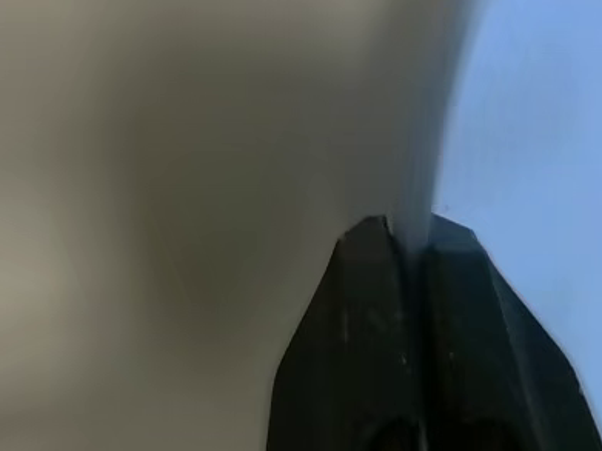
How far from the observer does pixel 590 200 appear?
12.0 centimetres

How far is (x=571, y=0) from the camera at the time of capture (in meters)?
0.105

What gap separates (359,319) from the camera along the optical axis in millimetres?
67

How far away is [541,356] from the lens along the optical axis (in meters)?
0.067

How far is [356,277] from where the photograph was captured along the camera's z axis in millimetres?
72

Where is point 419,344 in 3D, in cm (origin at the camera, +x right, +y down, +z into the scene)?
(1.4, 1.4, 7.4)

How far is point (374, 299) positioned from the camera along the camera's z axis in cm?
6.9

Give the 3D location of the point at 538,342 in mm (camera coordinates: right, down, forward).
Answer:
(27, 13, 68)

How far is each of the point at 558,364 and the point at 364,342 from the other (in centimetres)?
2.2

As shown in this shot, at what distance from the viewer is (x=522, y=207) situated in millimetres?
112

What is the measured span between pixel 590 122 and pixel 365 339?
0.077 meters

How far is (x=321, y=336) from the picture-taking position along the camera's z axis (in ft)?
0.218

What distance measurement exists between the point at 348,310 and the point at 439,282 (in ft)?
0.043

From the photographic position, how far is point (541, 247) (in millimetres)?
117

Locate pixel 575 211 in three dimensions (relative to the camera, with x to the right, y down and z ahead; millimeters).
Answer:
(55, -3, 119)
